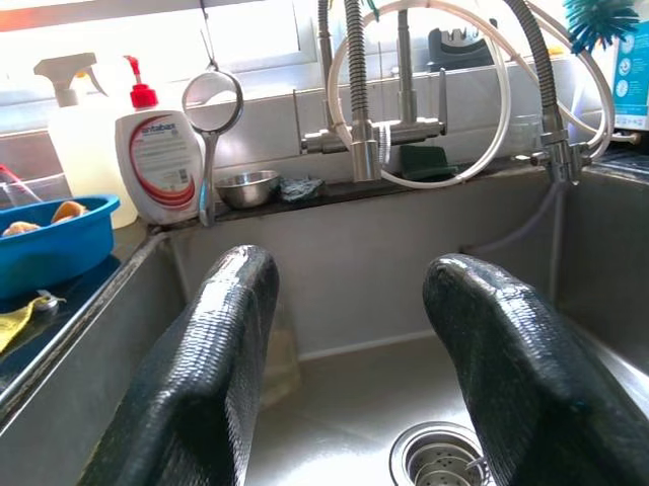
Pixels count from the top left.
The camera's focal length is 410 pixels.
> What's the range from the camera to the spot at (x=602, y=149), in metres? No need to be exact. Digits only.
0.42
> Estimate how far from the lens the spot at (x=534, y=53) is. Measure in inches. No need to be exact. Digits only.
15
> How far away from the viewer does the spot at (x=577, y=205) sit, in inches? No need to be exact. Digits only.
20
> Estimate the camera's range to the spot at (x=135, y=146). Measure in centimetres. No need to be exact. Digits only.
45
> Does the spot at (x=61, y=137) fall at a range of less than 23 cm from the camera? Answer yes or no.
no
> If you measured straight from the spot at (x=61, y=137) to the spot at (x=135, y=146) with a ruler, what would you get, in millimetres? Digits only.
91
